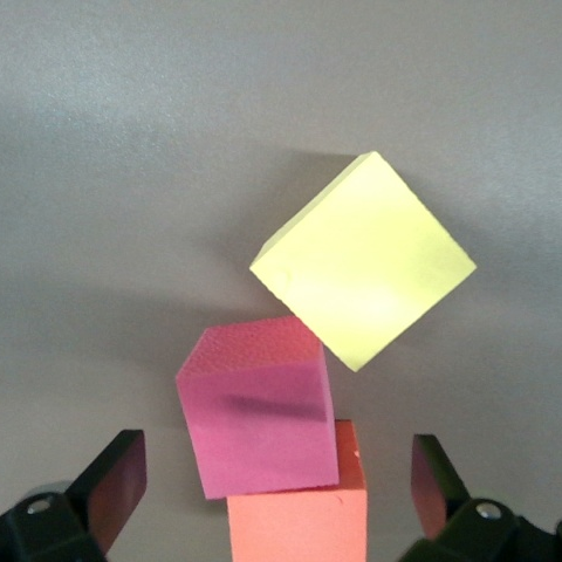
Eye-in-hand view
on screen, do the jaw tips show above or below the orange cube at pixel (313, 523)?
above
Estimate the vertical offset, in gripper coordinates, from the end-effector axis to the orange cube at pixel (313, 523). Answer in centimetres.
4.7 centimetres down
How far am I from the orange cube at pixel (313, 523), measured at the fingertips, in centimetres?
5.8 centimetres
